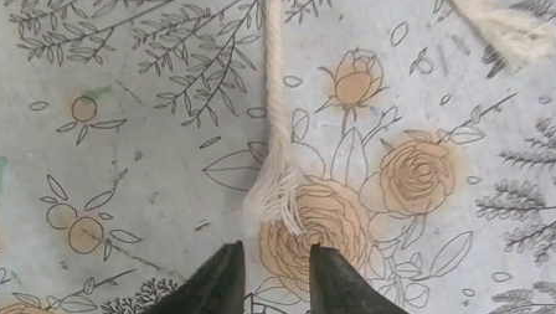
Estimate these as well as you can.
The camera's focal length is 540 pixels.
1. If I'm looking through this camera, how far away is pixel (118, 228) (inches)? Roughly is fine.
Depth: 7 in.
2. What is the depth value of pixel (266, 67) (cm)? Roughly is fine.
Roughly 18 cm from the viewpoint.
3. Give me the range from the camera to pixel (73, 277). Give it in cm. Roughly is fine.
18 cm from the camera.
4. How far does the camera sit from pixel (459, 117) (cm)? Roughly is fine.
About 19 cm from the camera.
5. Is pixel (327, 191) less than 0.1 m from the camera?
No.
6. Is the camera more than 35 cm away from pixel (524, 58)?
No.
